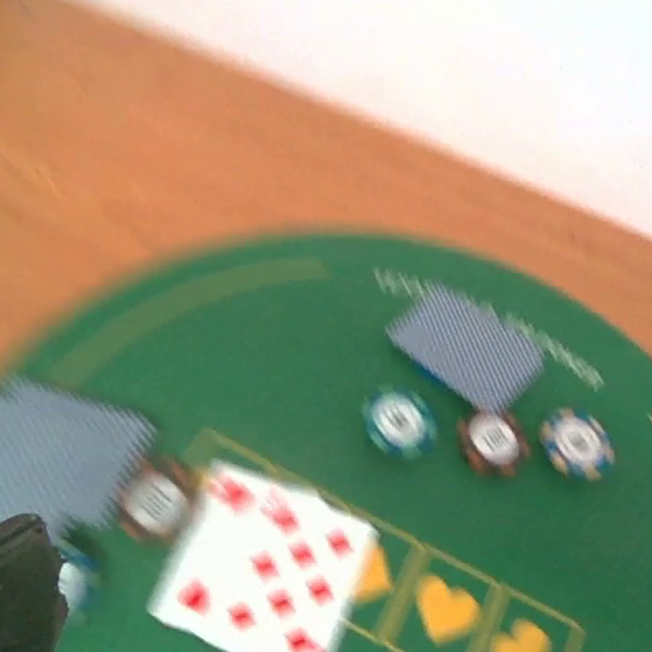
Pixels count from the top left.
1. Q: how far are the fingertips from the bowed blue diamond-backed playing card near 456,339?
33.2 centimetres
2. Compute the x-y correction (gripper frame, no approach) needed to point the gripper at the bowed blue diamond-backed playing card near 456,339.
right by 5.3 centimetres; down by 11.2 centimetres
